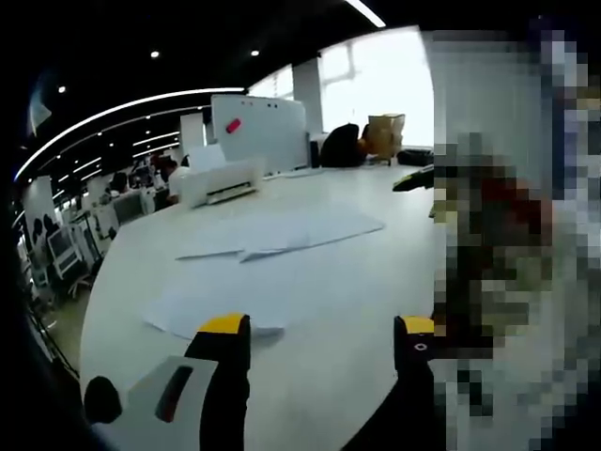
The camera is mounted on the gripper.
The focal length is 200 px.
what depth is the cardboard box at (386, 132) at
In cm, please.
The cardboard box at (386, 132) sits about 148.3 cm away.
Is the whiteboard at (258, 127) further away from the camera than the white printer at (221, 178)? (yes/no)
yes
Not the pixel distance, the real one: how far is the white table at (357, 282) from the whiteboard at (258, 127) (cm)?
Roughly 134.5 cm in a straight line.
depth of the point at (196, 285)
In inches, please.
10.4 in from the camera.
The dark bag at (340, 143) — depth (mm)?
Approximately 1490 mm.
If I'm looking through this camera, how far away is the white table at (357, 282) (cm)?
The depth is 25.7 cm.
